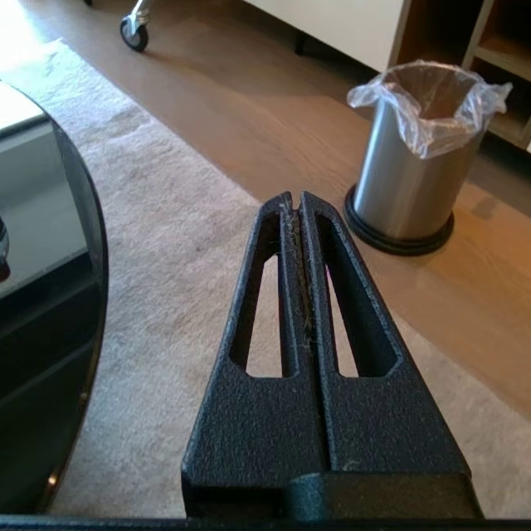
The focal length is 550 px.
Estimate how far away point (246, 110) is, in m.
1.42
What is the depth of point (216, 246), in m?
1.09
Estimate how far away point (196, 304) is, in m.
0.99
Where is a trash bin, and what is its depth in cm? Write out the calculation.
Location: (435, 102)
Opposite edges: (380, 249), (438, 64)
Size in pixels = √((438 - 380)² + (249 - 64)²) = 194 px
Physical size ≈ 36.7 cm
Depth = focal length × physical size / size in pixels = 550 × 36.7 / 194 = 104.0 cm
